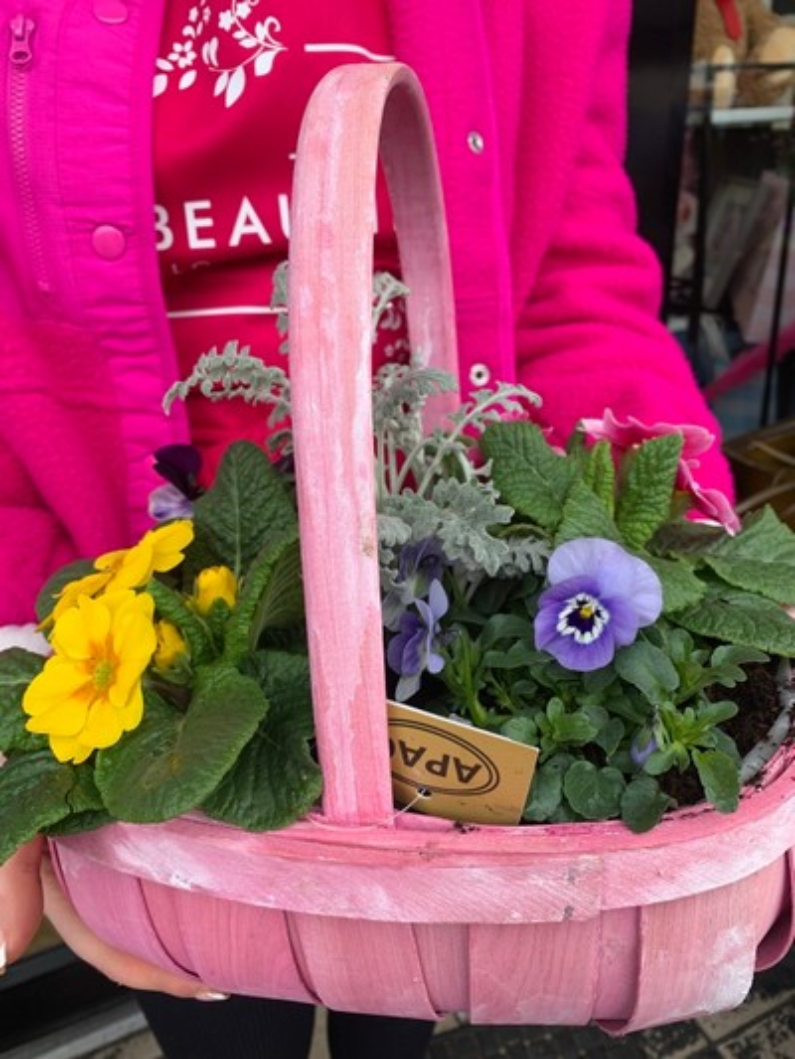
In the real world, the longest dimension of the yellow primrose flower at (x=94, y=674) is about 7 cm.
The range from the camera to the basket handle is 54 cm.
